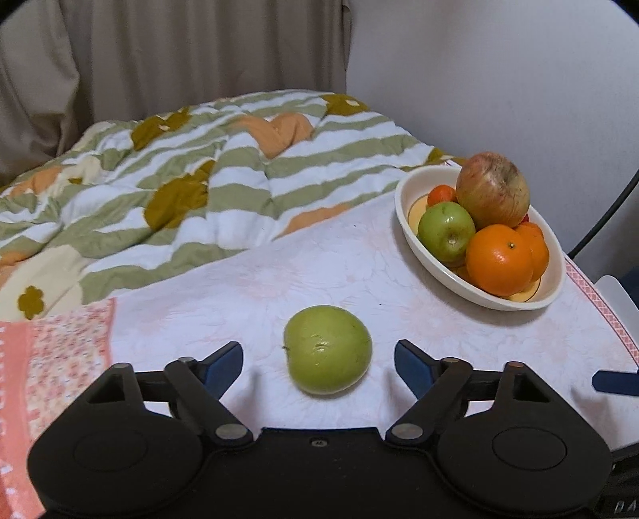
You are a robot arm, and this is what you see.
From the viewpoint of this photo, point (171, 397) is 9 centimetres away.
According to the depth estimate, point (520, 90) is 55 centimetres from the camera.
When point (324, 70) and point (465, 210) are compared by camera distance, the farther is point (324, 70).
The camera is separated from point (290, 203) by 59 centimetres.
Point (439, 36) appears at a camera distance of 66 centimetres.
